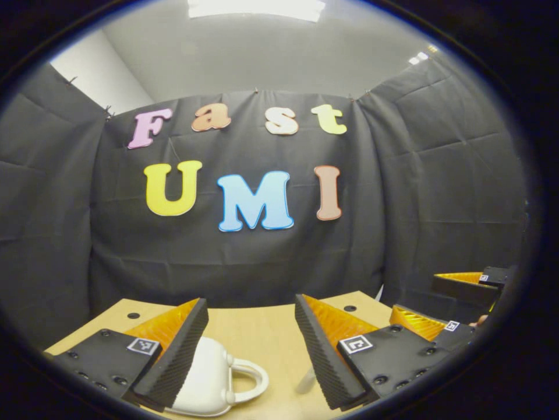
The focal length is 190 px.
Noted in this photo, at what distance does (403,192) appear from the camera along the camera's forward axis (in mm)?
855

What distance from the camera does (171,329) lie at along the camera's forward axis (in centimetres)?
7.6

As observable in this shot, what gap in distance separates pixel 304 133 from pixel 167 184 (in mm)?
896

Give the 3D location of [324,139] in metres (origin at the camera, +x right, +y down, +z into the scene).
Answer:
(0.292, -0.495, 1.074)

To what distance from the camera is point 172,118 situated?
0.955 metres

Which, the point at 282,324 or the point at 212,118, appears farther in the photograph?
the point at 212,118

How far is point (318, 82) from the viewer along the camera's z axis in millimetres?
1982

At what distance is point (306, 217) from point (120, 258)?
113.6cm

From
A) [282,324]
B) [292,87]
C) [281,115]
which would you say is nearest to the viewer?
[282,324]

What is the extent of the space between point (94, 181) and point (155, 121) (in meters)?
0.656

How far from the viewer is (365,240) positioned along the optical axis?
0.978 m

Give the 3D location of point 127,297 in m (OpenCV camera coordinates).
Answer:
(-0.904, 0.613, 0.734)

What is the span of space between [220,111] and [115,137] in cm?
81.5

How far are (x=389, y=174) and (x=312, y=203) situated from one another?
0.511 m

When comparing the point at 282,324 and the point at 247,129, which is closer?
the point at 282,324

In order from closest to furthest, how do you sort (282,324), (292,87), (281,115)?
(282,324) → (281,115) → (292,87)

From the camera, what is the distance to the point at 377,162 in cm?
99.6

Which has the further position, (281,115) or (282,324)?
(281,115)

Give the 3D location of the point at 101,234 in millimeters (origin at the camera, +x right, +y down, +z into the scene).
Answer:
(-1105, 169, 755)

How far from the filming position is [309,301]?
13.1 centimetres

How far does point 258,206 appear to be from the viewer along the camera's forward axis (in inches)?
38.35

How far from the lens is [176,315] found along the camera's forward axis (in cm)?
9.5

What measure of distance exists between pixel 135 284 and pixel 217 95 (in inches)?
59.68
